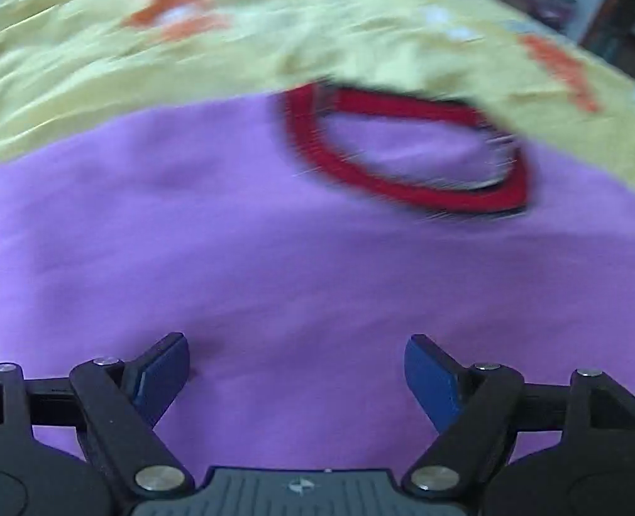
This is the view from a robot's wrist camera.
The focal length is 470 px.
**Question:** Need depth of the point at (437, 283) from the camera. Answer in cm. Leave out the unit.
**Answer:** 22.1

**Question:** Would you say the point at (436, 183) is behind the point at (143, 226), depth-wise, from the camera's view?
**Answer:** Yep

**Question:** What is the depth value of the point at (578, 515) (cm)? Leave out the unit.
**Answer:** 5.0

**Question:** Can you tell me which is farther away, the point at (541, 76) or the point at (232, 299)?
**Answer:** point at (541, 76)

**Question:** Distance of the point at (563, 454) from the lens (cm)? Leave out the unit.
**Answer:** 6.3

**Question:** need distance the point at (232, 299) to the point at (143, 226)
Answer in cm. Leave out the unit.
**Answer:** 5.1

